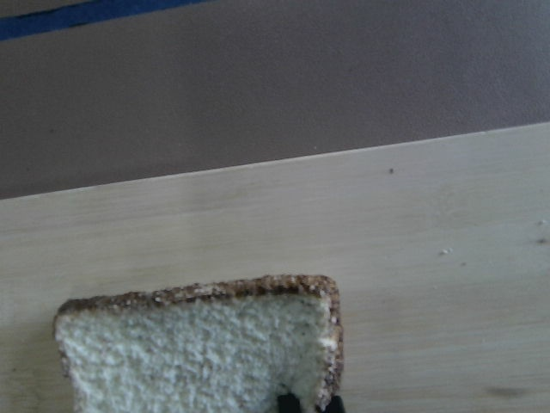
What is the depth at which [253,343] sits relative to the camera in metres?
0.13

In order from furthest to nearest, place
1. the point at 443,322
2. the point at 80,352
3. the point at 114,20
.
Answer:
the point at 114,20 > the point at 443,322 > the point at 80,352

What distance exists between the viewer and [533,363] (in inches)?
5.93

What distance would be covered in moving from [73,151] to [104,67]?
4.0 centimetres

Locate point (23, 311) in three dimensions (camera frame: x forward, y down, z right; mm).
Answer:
(169, 45, -107)

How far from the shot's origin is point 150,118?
17.7cm

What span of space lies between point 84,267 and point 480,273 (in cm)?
15.9

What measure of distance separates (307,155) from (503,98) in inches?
3.27

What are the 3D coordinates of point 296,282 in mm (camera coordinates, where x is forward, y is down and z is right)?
(131, 25, 7)

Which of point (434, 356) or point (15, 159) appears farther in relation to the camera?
point (15, 159)

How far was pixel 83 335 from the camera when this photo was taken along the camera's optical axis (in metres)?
0.13

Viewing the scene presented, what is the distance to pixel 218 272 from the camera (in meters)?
0.16

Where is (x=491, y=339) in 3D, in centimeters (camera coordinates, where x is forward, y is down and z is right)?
(15.2, 5.1, 8.2)

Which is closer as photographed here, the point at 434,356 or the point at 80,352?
the point at 80,352

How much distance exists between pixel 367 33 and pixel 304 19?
2.7 cm

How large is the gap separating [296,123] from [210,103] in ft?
0.13

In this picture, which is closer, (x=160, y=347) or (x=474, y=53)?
(x=160, y=347)

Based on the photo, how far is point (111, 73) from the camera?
0.18 metres

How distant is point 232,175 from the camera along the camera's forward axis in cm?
16.3

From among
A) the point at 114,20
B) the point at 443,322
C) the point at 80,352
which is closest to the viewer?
the point at 80,352

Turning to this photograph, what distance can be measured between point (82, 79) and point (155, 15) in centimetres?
4.4

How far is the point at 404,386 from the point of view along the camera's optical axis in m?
0.15

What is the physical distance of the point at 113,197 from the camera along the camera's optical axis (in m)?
0.17
